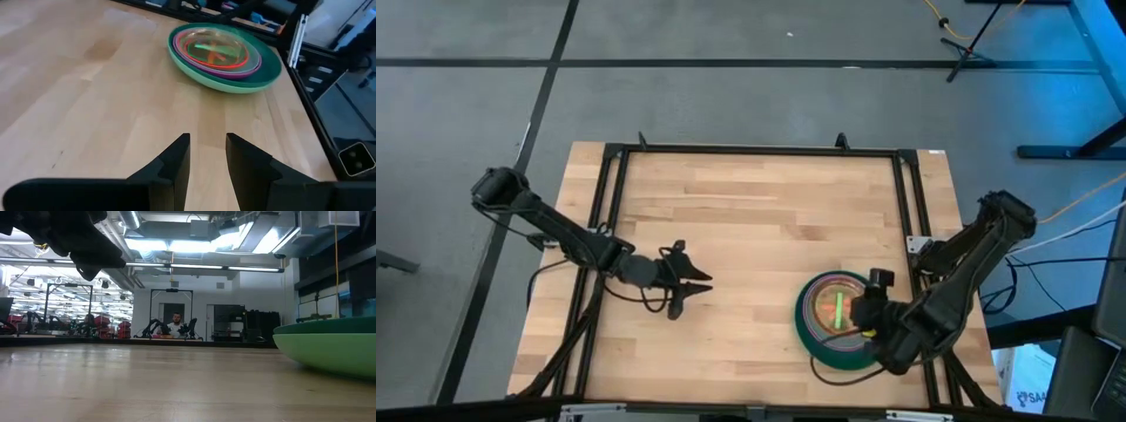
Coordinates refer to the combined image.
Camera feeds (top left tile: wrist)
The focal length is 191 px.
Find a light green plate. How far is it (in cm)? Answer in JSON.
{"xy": [205, 79], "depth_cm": 34.1}
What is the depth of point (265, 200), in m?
0.06
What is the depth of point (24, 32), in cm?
36.9
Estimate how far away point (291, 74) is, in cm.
51.7
